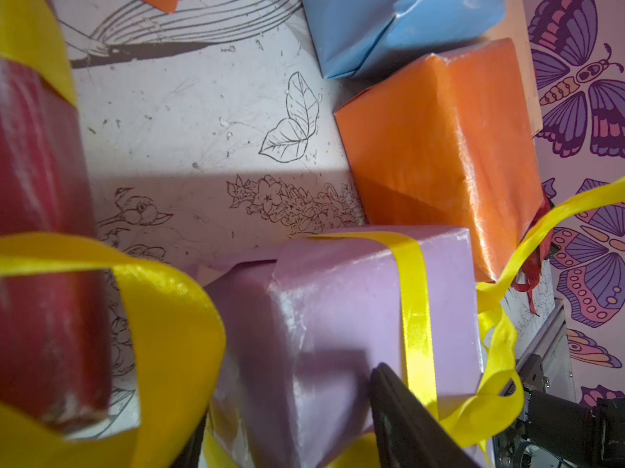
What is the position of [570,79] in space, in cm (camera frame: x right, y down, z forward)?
(46.9, -26.5, 51.9)

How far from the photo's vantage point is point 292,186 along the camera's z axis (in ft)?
0.568

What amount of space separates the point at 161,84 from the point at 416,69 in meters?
0.135

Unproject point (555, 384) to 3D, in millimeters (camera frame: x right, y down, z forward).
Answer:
(434, 253, 518)

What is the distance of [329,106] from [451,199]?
0.105 metres

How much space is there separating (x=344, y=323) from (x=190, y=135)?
11.6 centimetres

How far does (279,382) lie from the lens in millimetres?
76

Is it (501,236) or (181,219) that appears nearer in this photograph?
(181,219)

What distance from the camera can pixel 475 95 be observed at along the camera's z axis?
16.5cm

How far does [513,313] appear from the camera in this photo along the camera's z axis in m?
0.415

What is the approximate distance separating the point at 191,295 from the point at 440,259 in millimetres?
112

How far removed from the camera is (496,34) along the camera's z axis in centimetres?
23.9

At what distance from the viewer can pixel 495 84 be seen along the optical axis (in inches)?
7.31

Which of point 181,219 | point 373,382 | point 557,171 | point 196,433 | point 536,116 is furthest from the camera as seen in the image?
point 557,171

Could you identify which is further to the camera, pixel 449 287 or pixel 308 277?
pixel 449 287

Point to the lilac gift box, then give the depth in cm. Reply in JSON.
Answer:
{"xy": [333, 308], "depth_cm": 8.7}

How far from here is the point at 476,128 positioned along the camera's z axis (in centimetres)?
16.4

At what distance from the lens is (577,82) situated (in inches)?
20.25
